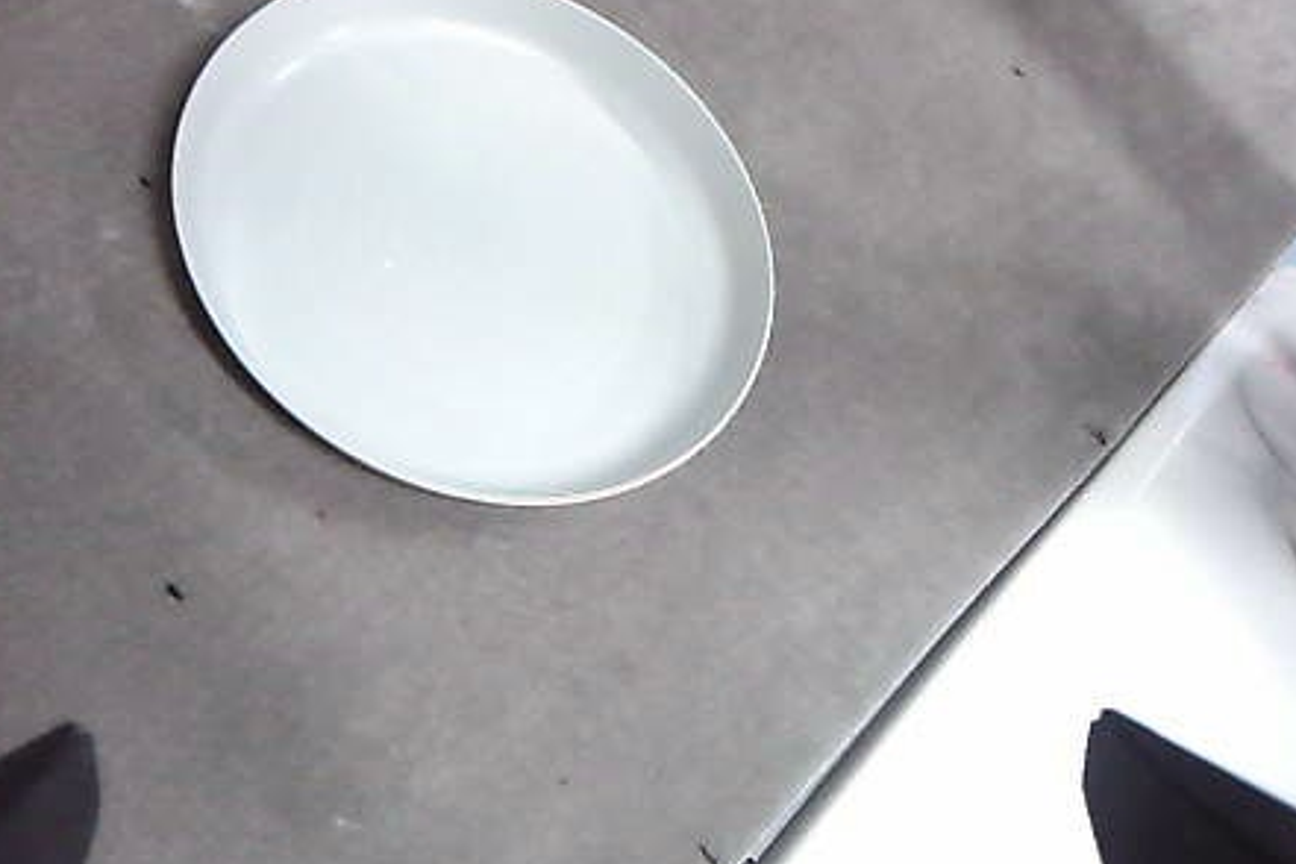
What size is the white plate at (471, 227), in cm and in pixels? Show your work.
Physical size: about 18.8 cm
Edges: (191, 94), (754, 375)
Apparent size = sqrt((754 - 191)^2 + (375 - 94)^2) = 629 px
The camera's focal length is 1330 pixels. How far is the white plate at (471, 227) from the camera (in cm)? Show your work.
Distance = focal length * physical size / apparent size = 1330 * 18.8 / 629 = 39.8 cm
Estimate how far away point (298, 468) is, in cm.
36.8
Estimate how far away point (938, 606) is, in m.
0.43
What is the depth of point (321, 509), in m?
0.36
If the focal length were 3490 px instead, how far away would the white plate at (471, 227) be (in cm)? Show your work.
Distance = focal length * physical size / apparent size = 3490 * 18.8 / 629 = 104.3 cm
